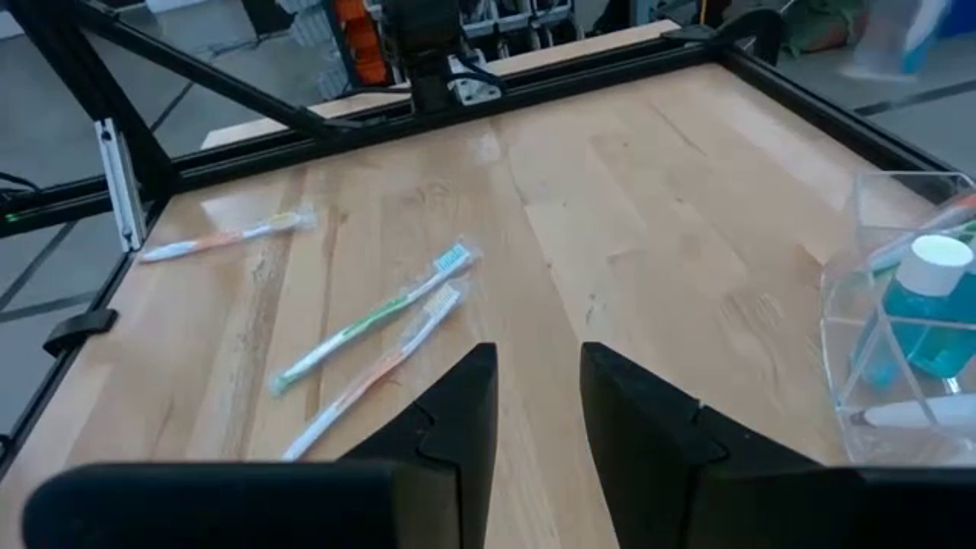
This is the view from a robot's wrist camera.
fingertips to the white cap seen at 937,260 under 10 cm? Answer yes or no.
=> No
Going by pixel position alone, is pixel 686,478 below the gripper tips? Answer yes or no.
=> Yes
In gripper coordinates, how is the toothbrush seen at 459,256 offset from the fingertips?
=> 3.7 cm to the left; 7.5 cm down; 30.4 cm forward
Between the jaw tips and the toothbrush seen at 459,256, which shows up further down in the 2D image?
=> The jaw tips
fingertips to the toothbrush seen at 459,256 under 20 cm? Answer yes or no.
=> No
